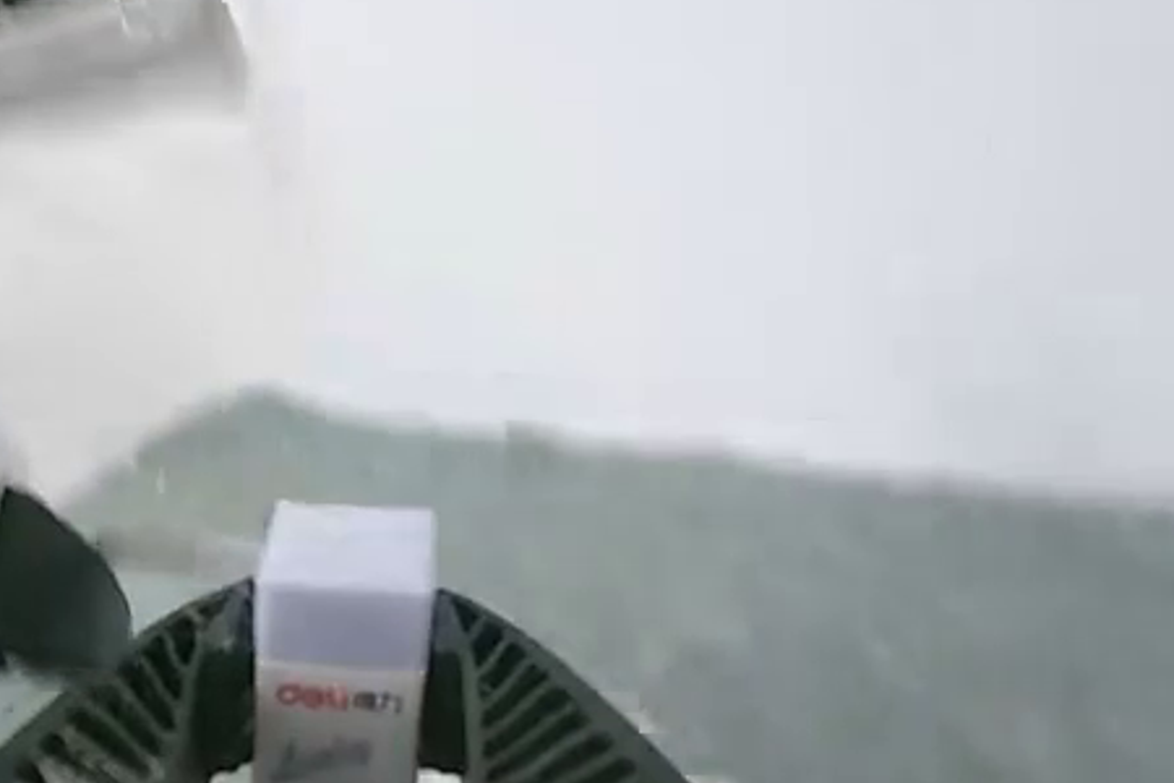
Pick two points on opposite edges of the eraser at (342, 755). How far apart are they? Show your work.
True size ≈ 1.6 cm
Edge pixels: (253, 753), (415, 757)
Size in the image = √((415 − 253)² + (757 − 753)²) = 162 px
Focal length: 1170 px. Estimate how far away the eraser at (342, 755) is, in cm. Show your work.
Distance from the camera = focal length × true size ÷ size in the image = 1170 × 1.6 ÷ 162 = 11.6 cm
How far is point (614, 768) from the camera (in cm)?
9.6
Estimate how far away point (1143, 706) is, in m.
0.35
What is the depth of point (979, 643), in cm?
39.2
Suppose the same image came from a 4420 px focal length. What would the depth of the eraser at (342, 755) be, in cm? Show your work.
Distance from the camera = focal length × true size ÷ size in the image = 4420 × 1.6 ÷ 162 = 43.7 cm
